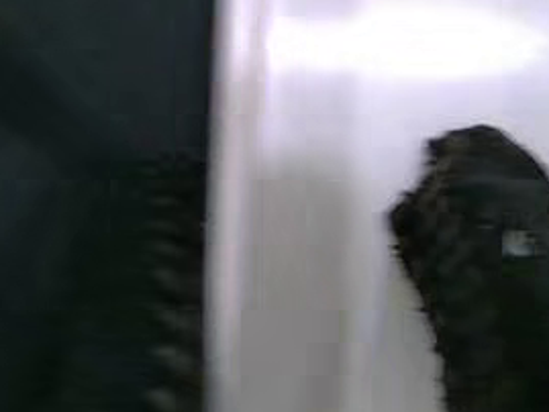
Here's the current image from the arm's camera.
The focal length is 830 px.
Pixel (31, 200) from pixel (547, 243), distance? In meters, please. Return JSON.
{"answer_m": 0.062}
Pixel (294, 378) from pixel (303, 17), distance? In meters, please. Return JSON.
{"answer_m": 0.048}
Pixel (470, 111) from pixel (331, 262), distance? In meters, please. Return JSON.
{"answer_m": 0.030}
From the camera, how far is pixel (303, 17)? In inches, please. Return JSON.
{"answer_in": 4.5}
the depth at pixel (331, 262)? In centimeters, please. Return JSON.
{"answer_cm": 11.0}
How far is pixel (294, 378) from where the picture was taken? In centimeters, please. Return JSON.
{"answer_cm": 10.8}
